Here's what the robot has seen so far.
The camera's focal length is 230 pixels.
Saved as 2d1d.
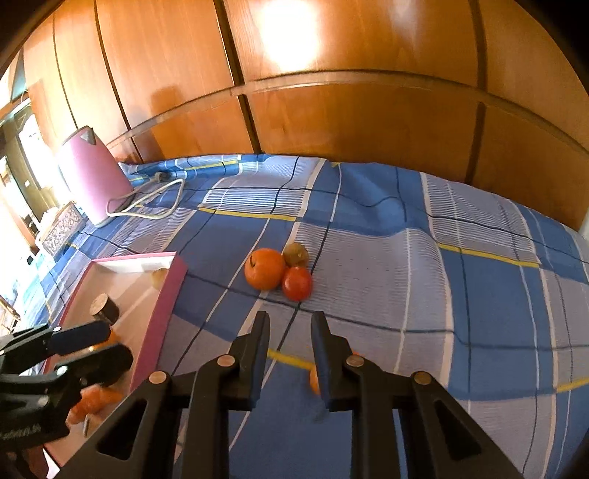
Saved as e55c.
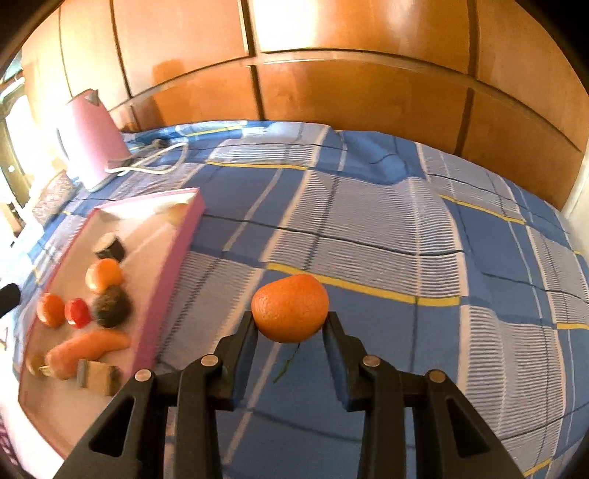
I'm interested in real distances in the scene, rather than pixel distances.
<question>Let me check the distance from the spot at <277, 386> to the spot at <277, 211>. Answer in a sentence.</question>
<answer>The spot at <277, 211> lies at a distance from the spot at <277, 386> of about 168 millimetres.</answer>
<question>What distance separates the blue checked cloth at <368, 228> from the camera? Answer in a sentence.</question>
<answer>From the viewpoint of this photo, the blue checked cloth at <368, 228> is 207 millimetres away.</answer>
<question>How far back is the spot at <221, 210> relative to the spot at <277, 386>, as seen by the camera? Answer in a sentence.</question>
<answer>Relative to the camera, the spot at <221, 210> is deeper than the spot at <277, 386> by 120 millimetres.</answer>
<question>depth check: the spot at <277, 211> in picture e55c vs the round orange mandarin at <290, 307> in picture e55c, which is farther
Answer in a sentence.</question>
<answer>Of the pair the spot at <277, 211> in picture e55c and the round orange mandarin at <290, 307> in picture e55c, the one farther out is the spot at <277, 211> in picture e55c.</answer>
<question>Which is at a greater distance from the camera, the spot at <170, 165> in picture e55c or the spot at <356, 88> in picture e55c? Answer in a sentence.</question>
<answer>Of the spot at <170, 165> in picture e55c and the spot at <356, 88> in picture e55c, the more remote from the camera is the spot at <170, 165> in picture e55c.</answer>
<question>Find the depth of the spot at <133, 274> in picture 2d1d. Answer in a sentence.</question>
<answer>The camera depth at the spot at <133, 274> in picture 2d1d is 255 millimetres.</answer>
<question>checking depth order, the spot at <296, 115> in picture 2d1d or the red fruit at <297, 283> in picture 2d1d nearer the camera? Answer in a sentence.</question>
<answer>Of the spot at <296, 115> in picture 2d1d and the red fruit at <297, 283> in picture 2d1d, nearest the camera position is the red fruit at <297, 283> in picture 2d1d.</answer>
